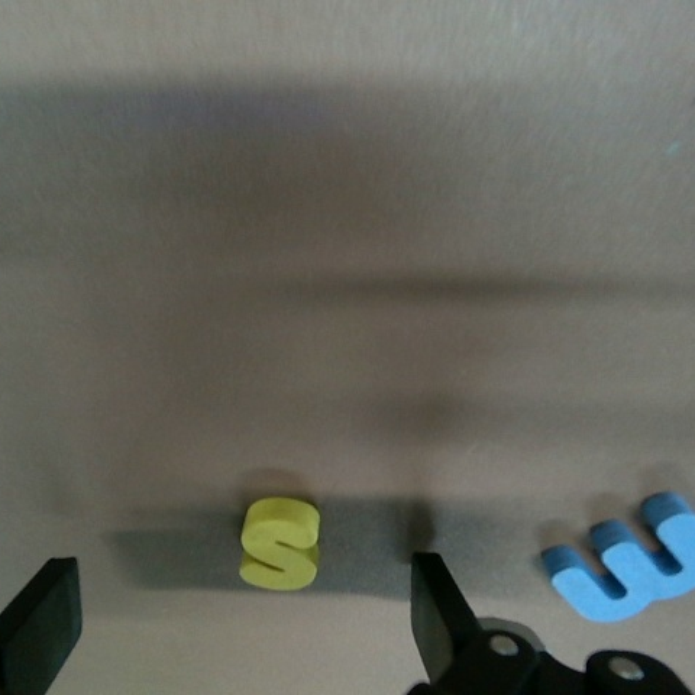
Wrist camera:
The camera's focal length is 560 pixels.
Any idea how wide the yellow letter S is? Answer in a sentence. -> I'd estimate 1.8 cm.
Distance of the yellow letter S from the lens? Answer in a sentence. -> It's roughly 13.6 cm from the lens.
